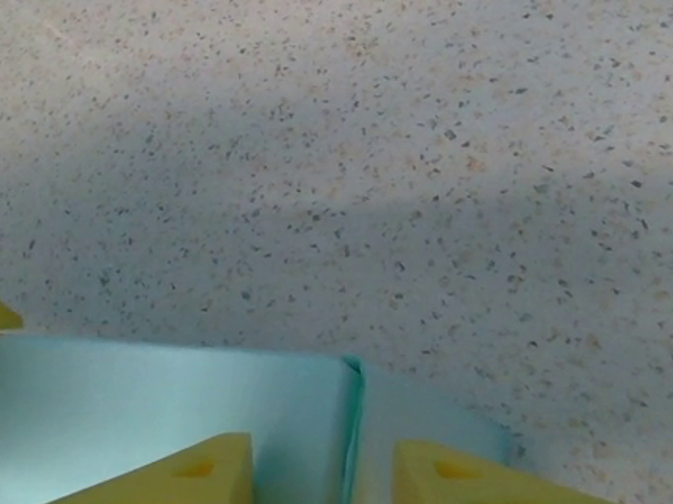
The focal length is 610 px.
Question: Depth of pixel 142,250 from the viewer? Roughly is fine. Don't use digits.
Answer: Twenty-seven centimetres.

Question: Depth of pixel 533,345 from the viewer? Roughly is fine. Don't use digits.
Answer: Eighteen centimetres.

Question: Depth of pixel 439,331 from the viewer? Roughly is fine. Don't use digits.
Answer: Twenty centimetres.

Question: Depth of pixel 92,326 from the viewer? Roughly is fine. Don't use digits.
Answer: Twenty-seven centimetres.

